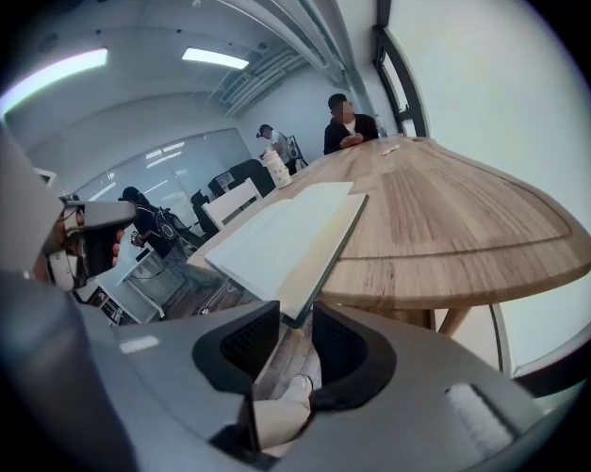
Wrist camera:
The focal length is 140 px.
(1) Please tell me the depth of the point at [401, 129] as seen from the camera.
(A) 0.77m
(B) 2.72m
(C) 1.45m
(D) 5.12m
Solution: (C)
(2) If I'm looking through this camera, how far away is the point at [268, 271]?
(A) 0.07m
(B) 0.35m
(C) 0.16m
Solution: (C)
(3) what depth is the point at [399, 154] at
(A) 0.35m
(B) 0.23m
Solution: (A)
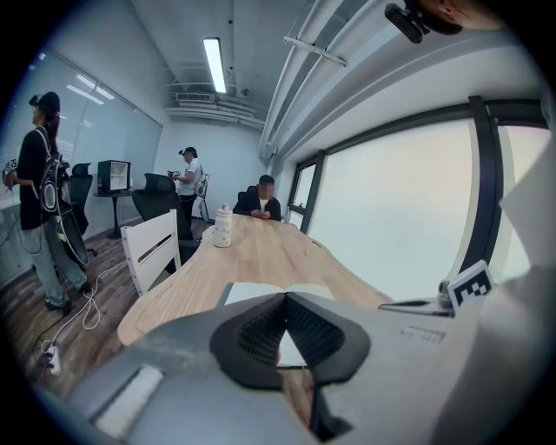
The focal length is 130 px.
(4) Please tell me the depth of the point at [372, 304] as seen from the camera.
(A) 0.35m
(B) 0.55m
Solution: (A)
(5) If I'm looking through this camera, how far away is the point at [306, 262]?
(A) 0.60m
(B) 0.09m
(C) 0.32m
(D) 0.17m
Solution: (A)
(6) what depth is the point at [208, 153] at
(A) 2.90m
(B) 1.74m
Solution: (A)
